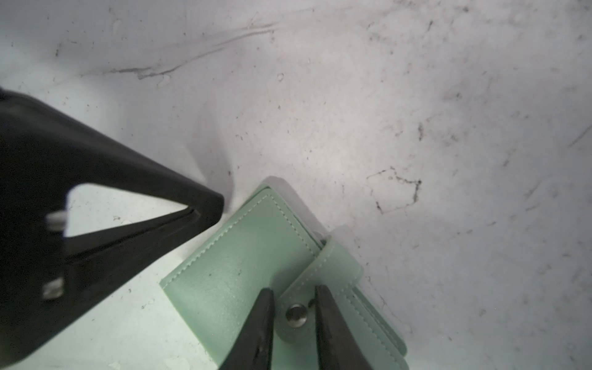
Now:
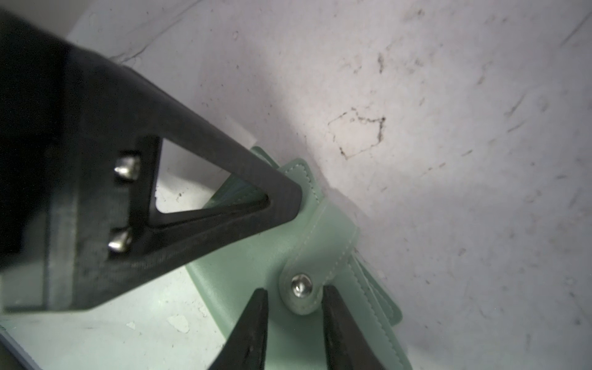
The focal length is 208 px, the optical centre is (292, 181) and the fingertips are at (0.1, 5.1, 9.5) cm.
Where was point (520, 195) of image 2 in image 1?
[533, 266]
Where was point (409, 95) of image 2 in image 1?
[444, 165]
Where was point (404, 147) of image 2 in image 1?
[437, 210]
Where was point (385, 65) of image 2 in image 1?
[424, 134]
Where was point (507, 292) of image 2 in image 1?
[519, 352]
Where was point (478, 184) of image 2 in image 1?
[499, 252]
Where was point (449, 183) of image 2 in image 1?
[474, 249]
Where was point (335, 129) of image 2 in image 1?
[373, 183]
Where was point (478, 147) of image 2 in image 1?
[500, 220]
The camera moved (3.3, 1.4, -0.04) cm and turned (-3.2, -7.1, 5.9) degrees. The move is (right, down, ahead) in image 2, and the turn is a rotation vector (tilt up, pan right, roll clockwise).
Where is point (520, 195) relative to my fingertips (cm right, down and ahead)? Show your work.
In image 1: (533, 266)
Lens distortion: small
With the camera's turn undone = (533, 266) rotated by (3.2, 7.1, -5.9) degrees = (606, 236)
Disparity in x = 606 − 520 = 86 px
Pixels from centre = 606 − 292 = 314 px
Depth = (focal length × move right − pixels from centre × move ahead) / disparity = (208 × 3.3 − 314 × (-0.04)) / 86 = (686.4 − (-12.56)) / 86 = 698.96 / 86 = 8.1 cm
Right of the camera = (x − centre x) × depth / focal length = (520 − 292) × 8.1 / 208 = 8.9 cm
Down from the camera = (y − centre y) × depth / focal length = (195 − 181) × 8.1 / 208 = 0.5 cm
Offset = (right, down, depth) − fingertips = (8.9, 0.5, 8.1) − (0.1, 5.1, 9.5) = (8.8, -4.6, -1.4) cm
Is that point where the fingertips would close? no
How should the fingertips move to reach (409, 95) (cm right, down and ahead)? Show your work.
In image 1: (444, 165)
Lens distortion: small
With the camera's turn undone = (444, 165) rotated by (3.2, 7.1, -5.9) degrees = (486, 132)
Disparity in x = 486 − 409 = 77 px
Pixels from centre = 486 − 292 = 194 px
Depth = (focal length × move right − pixels from centre × move ahead) / disparity = (208 × 3.3 − 194 × (-0.04)) / 77 = (686.4 − (-7.76)) / 77 = 694.16 / 77 = 9.0 cm
Right of the camera ≈ 5.1 cm
Down from the camera ≈ -3.4 cm
Offset = (right, down, depth) − fingertips = (5.1, -3.4, 9.0) − (0.1, 5.1, 9.5) = (5.0, -8.5, -0.5) cm
Is that point where the fingertips would close? no
